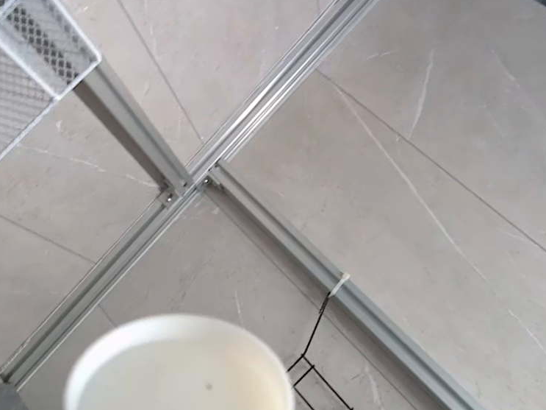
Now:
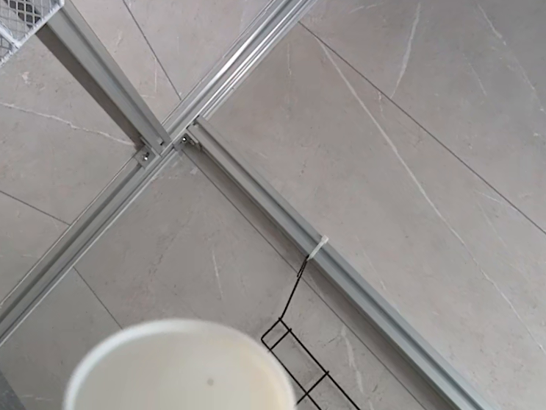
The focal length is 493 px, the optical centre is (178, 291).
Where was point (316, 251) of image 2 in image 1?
[337, 288]
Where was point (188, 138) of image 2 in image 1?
[210, 180]
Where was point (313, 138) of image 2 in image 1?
[332, 179]
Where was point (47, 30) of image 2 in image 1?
[82, 83]
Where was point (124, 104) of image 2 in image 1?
[150, 149]
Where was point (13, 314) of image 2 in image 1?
[39, 351]
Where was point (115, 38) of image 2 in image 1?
[142, 88]
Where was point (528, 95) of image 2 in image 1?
[544, 135]
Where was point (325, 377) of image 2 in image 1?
out of view
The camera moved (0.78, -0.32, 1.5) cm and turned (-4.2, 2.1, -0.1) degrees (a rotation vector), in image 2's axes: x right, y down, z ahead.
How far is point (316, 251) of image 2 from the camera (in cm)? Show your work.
In image 1: (337, 288)
Lens distortion: small
Corrected for the turn = (337, 288) rotated by (4.2, -2.1, 0.1) degrees = (318, 252)
Shift in x = 318 − 316 = 2 px, too small to triangulate
Depth by eye ≈ 68.0 cm
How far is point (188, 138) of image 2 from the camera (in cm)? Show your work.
In image 1: (210, 180)
Lens distortion: small, but non-square pixels can throw off triangulation
Depth by eye ≈ 77.3 cm
